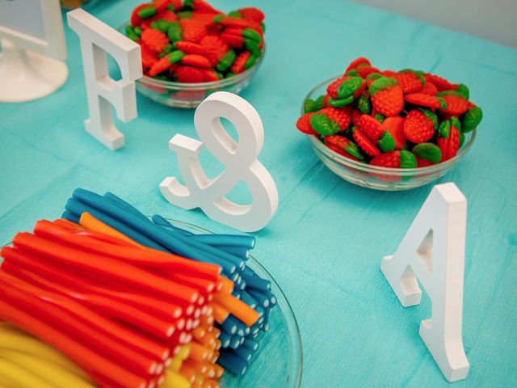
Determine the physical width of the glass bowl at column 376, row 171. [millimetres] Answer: 114 millimetres.
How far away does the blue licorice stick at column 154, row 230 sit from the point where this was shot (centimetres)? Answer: 65.2 centimetres.
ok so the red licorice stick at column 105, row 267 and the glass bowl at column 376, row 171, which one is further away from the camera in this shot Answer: The glass bowl.
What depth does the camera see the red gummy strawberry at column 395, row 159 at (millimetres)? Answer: 782 millimetres.
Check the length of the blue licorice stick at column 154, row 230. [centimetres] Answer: 12.1 centimetres.
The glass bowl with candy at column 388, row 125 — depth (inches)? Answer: 30.8 inches.
